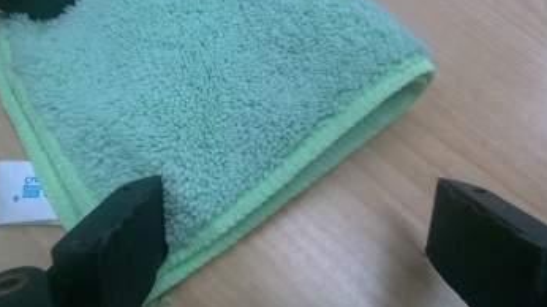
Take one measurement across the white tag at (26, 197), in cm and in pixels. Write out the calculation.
Real size ≈ 1.9 cm
Opposite edges: (26, 162), (26, 223)
Size in pixels = 223 − 162 = 61 px
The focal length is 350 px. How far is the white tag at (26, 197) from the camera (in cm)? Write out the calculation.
Distance from the camera = focal length × real size / size in pixels = 350 × 1.9 / 61 = 10.9 cm
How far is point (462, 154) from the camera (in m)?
0.12
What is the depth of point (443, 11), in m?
0.16
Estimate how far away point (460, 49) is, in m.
0.14
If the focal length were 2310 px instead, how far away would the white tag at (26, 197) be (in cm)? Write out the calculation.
Distance from the camera = focal length × real size / size in pixels = 2310 × 1.9 / 61 = 72.0 cm
